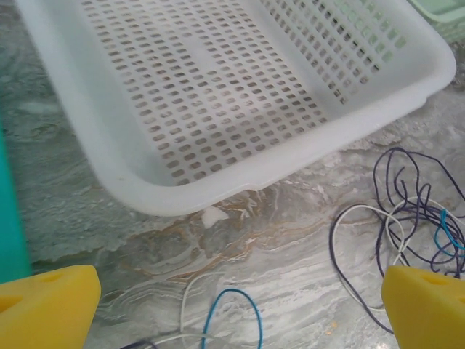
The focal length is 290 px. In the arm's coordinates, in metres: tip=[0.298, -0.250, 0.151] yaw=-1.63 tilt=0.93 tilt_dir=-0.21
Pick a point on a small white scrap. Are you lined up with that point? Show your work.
Small white scrap: pixel (212, 214)
Spot straight below the gripper: (206, 302)
Error right in the picture ≈ 0.001 m
Error up in the picture ≈ 0.067 m
Picture right, in the arm's axes = (cos(yaw), sin(yaw)) = (cos(-1.63), sin(-1.63)) = (-0.059, -0.998)
Picture up, in the arm's axes = (-sin(yaw), cos(yaw)) = (0.998, -0.059)
Move = error right * picture right + error up * picture up = 0.001 * (-0.059, -0.998) + 0.067 * (0.998, -0.059) = (0.067, -0.005) m
Target = tip + move = (0.298, -0.250) + (0.067, -0.005) = (0.365, -0.255) m
Distance to move = sqrt(0.067^2 + (-0.005)^2) = 0.067 m
Lined up (within 0.02 m)? 0.067 >= 0.02, so no
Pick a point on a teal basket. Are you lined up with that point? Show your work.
Teal basket: pixel (445, 14)
Spot straight below the gripper: (206, 302)
Error right in the picture ≈ 0.213 m
Error up in the picture ≈ 0.255 m
Picture right, in the arm's axes = (cos(yaw), sin(yaw)) = (cos(-1.63), sin(-1.63)) = (-0.059, -0.998)
Picture up, in the arm's axes = (-sin(yaw), cos(yaw)) = (0.998, -0.059)
Move = error right * picture right + error up * picture up = 0.213 * (-0.059, -0.998) + 0.255 * (0.998, -0.059) = (0.242, -0.228) m
Target = tip + move = (0.298, -0.250) + (0.242, -0.228) = (0.540, -0.478) m
Distance to move = sqrt(0.242^2 + (-0.228)^2) = 0.332 m
Lined up (within 0.02 m)? 0.332 >= 0.02, so no
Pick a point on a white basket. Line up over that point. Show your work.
White basket: pixel (197, 101)
Spot straight below the gripper: (206, 302)
Error right in the picture ≈ -0.018 m
Error up in the picture ≈ 0.175 m
Picture right, in the arm's axes = (cos(yaw), sin(yaw)) = (cos(-1.63), sin(-1.63)) = (-0.059, -0.998)
Picture up, in the arm's axes = (-sin(yaw), cos(yaw)) = (0.998, -0.059)
Move = error right * picture right + error up * picture up = -0.018 * (-0.059, -0.998) + 0.175 * (0.998, -0.059) = (0.176, 0.008) m
Target = tip + move = (0.298, -0.250) + (0.176, 0.008) = (0.474, -0.242) m
Distance to move = sqrt(0.176^2 + 0.008^2) = 0.176 m
Lined up before the move (within 0.02 m)? 0.176 >= 0.02, so no
